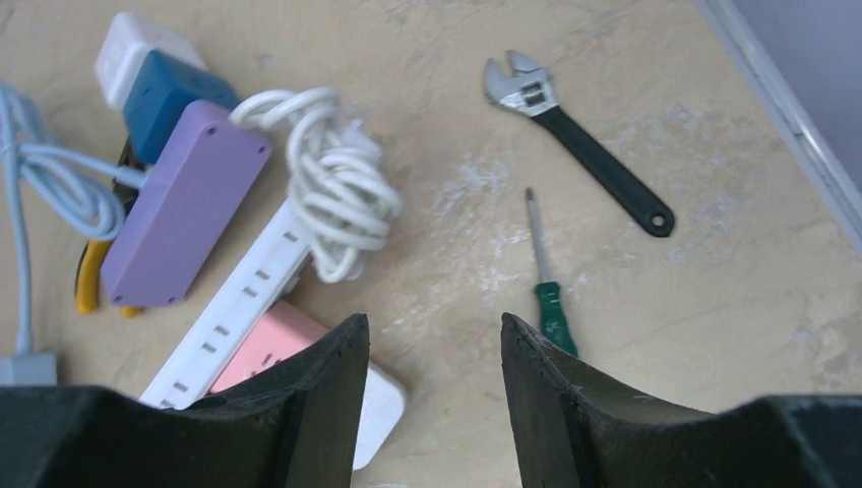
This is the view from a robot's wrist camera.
Q: The white power strip @ (267, 268) sits on which side of the fingers, left or right? Format: JSON
A: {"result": "left"}
Q: Is the plug @ (27, 370) to your left, gripper-wise? Format: JSON
A: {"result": true}
Q: find the forward offset of the plug @ (27, 370) from the fingertips along the tool axis
Give it in centimetres. Format: JSON
A: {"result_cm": 7.5}
Q: how much further does the gripper need to advance to be level with the white power strip @ (267, 268)
Give it in centimetres. Format: JSON
A: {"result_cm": 9.4}
